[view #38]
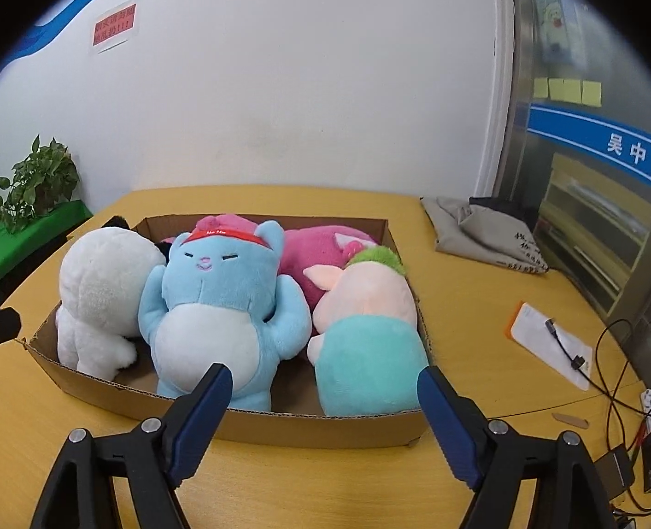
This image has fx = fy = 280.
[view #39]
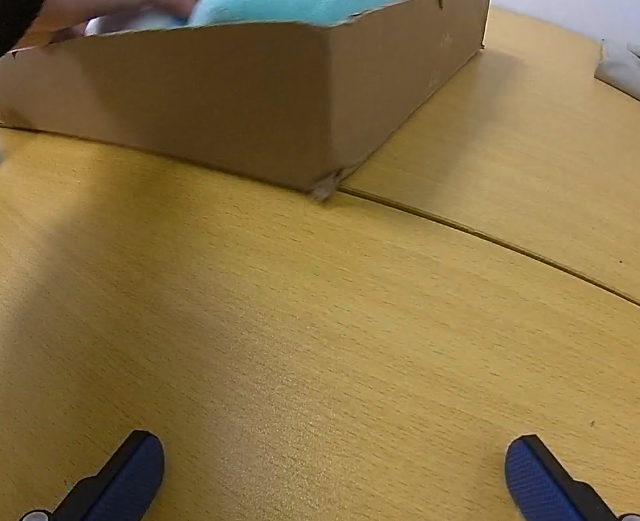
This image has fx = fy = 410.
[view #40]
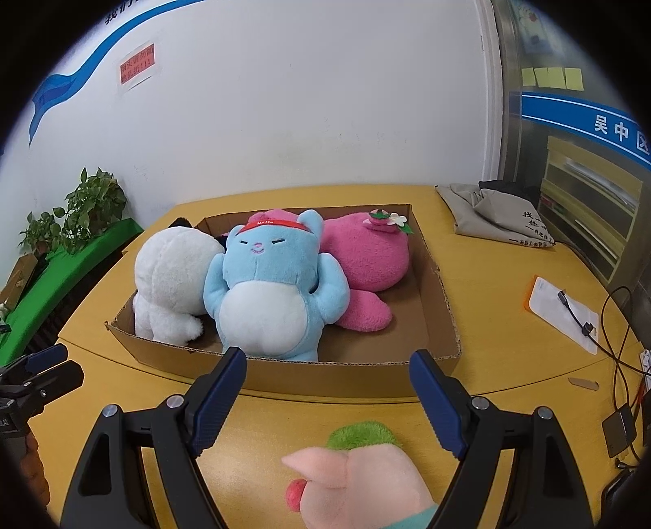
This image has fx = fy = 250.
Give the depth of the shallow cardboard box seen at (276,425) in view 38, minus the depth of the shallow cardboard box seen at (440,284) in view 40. -93 mm
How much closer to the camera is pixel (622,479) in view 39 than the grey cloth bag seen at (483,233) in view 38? 529 mm
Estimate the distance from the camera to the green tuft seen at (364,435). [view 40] about 162 mm
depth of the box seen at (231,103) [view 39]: about 166 mm
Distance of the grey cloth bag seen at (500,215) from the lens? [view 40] about 517 mm
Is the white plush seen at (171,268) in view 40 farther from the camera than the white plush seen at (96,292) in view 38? yes
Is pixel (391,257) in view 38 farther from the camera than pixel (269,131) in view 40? no
